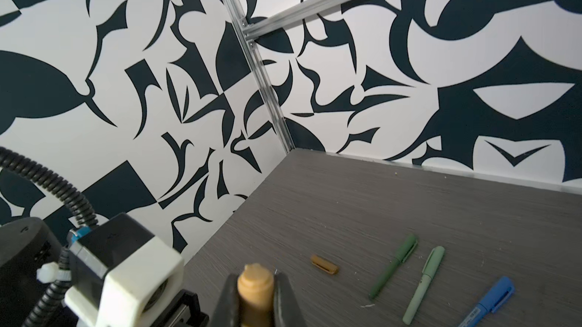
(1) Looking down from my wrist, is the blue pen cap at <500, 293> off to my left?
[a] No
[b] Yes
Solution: a
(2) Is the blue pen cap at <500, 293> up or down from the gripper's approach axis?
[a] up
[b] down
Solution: b
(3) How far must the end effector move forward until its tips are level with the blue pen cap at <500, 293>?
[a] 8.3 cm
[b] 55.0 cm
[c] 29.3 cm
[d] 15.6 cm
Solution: d
